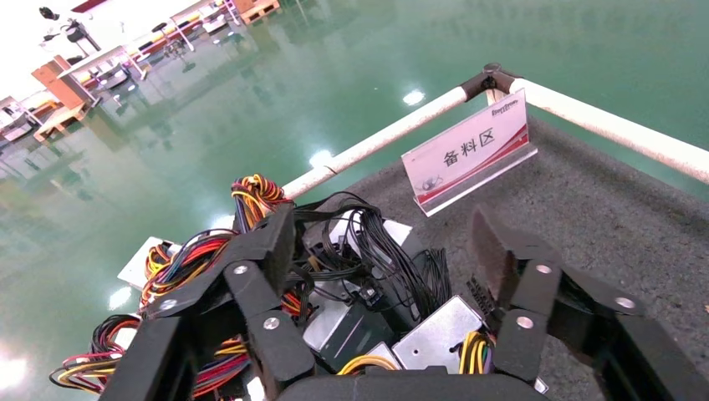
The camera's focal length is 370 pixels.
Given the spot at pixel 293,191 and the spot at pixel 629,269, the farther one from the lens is the spot at pixel 293,191.
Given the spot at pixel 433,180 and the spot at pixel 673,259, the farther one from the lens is the spot at pixel 433,180.
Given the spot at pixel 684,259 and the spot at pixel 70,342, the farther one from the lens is the spot at pixel 70,342.
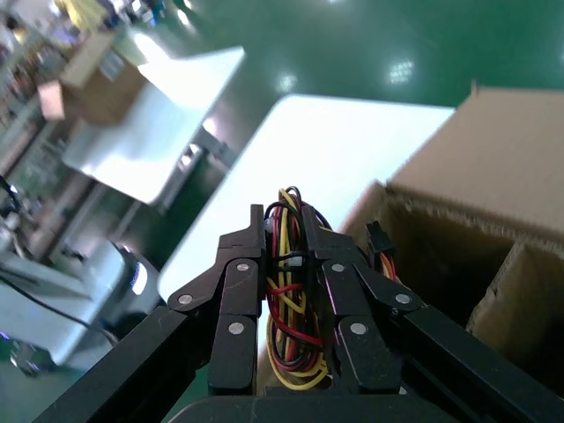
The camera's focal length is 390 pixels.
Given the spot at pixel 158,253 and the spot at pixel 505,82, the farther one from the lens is the spot at pixel 158,253.
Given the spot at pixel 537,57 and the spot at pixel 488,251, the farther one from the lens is the spot at pixel 537,57.
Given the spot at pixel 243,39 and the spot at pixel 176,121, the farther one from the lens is the spot at pixel 243,39.
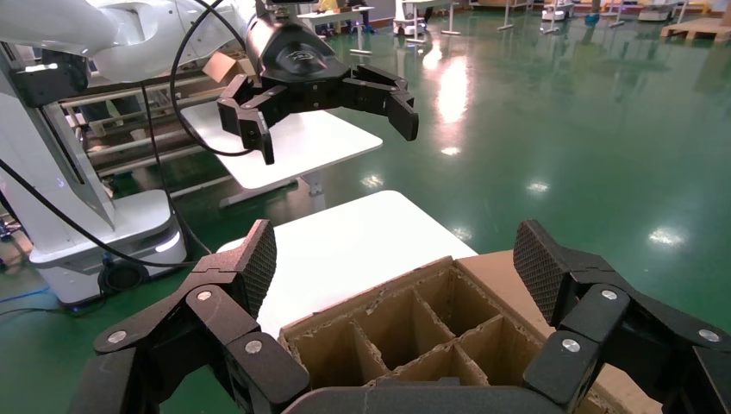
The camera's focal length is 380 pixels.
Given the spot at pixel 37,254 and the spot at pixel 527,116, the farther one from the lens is the spot at pixel 527,116.
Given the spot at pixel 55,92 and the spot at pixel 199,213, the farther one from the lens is the spot at pixel 199,213.
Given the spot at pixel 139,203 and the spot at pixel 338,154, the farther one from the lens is the spot at pixel 139,203.
